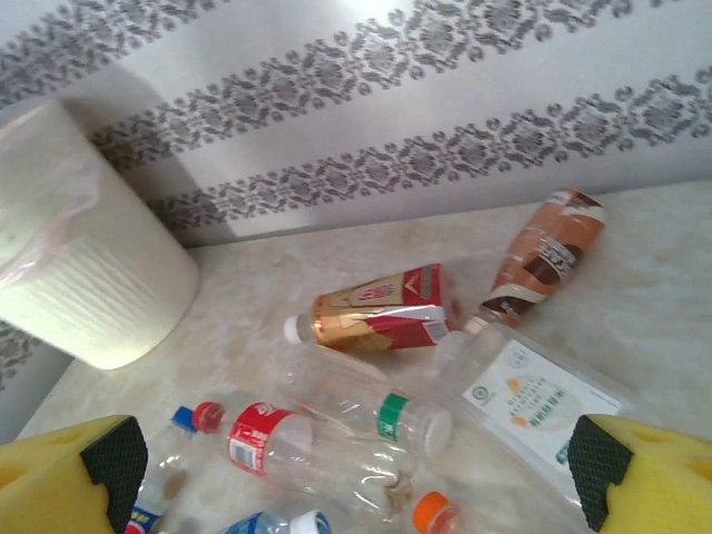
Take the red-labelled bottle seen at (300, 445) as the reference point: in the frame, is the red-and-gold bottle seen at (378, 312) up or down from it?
up
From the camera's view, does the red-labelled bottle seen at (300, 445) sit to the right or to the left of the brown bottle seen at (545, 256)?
left
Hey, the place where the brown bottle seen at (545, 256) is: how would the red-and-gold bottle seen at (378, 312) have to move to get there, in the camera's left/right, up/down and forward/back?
14.4 cm right, 5.1 cm up, 2.4 cm back
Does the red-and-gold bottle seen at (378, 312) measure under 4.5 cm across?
nope
